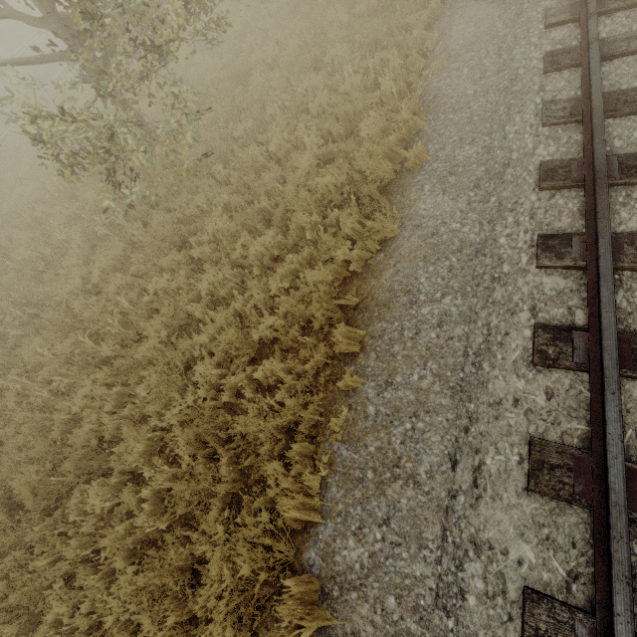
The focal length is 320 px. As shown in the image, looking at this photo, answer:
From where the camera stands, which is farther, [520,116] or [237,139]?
[237,139]

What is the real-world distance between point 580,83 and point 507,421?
14.4ft

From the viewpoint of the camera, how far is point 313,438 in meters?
3.97

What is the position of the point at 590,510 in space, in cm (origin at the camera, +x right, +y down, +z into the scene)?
(198, 140, 232)

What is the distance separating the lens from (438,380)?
3.25m

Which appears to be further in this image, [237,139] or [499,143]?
[237,139]

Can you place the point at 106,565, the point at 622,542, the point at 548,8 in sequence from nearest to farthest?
1. the point at 622,542
2. the point at 106,565
3. the point at 548,8

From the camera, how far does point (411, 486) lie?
294 centimetres

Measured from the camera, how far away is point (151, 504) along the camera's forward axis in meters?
4.17

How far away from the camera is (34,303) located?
6.86 metres

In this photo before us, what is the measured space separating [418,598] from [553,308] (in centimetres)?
280

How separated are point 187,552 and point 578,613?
12.4 feet

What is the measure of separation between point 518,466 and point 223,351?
3848 millimetres

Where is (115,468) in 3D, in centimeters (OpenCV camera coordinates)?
(-293, 216, 460)

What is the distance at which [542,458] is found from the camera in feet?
8.28

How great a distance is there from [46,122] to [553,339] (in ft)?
23.0

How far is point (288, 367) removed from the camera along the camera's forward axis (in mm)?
4371

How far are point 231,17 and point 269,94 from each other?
5.75 m

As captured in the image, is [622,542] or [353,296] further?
[353,296]

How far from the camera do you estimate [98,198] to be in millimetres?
7918

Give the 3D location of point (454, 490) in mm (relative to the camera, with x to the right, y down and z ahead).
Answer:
(1189, 1502, 2787)

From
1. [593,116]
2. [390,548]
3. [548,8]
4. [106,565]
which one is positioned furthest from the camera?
[548,8]

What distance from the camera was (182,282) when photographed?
18.8 ft
